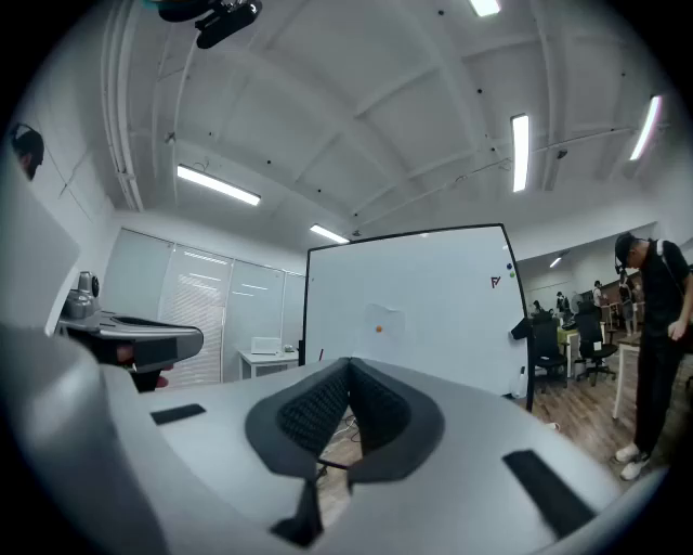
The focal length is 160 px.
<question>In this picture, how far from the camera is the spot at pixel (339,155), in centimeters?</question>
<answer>I'd say 246.4 centimeters.</answer>
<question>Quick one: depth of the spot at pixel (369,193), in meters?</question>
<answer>Maybe 3.371 meters.</answer>
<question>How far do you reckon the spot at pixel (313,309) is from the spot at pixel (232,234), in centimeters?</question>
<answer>I get 319.3 centimeters.</answer>
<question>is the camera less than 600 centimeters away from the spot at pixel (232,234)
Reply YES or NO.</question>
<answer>YES</answer>
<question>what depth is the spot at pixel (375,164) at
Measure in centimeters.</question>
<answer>It's about 249.2 centimeters away.</answer>
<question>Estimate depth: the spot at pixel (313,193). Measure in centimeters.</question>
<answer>325.6 centimeters from the camera.</answer>
